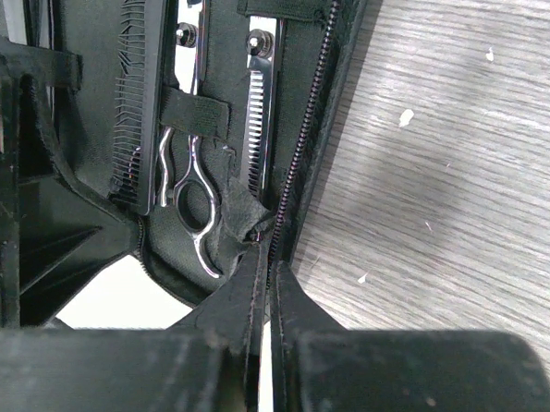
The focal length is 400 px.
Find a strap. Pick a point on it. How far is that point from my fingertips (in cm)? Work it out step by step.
Where the fingertips would meet: pixel (269, 268), depth ≈ 14.9 cm
Strap: pixel (195, 115), depth ≈ 16.2 cm
Ahead = object depth - fingertip depth = 16.2 - 14.9 = 1.3 cm
Right of the fingertips ≈ -3.0 cm
Down from the fingertips ≈ -6.1 cm
Distance = √(ahead² + right² + down²) = √(1.3² + (-3.0)² + (-6.1)²) = 6.9 cm
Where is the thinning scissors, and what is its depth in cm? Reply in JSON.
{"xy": [192, 34], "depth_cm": 15.7}
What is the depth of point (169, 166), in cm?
17.7
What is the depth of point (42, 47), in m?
0.182
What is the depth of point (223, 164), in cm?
16.4
